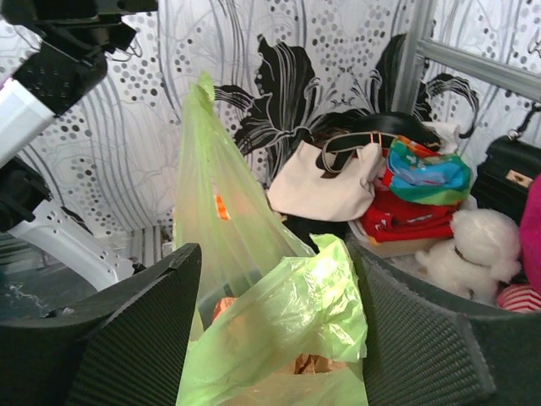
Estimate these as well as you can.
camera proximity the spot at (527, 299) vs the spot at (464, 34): the spot at (527, 299)
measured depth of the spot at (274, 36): 743 millimeters
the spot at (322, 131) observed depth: 942 millimeters
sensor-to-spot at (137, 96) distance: 734 millimeters
